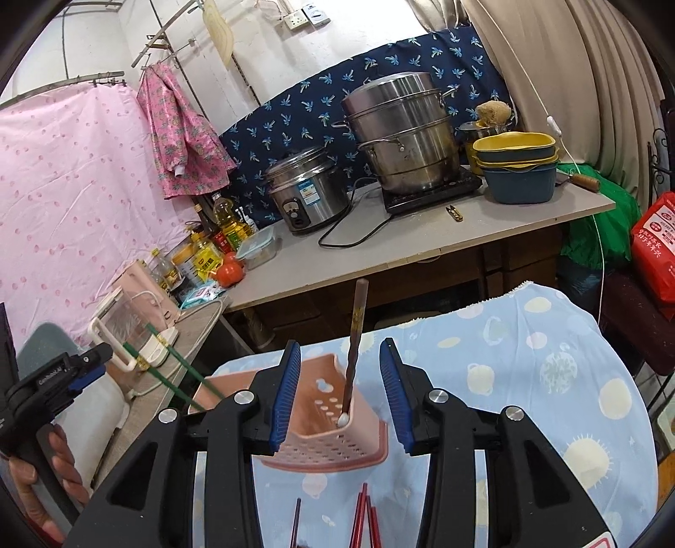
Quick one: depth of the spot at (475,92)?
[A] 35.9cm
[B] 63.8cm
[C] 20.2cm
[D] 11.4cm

B

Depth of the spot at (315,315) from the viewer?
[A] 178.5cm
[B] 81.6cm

B

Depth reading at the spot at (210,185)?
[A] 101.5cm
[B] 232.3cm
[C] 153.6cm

A

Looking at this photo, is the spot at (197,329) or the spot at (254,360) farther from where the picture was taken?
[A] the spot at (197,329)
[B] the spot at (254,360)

A

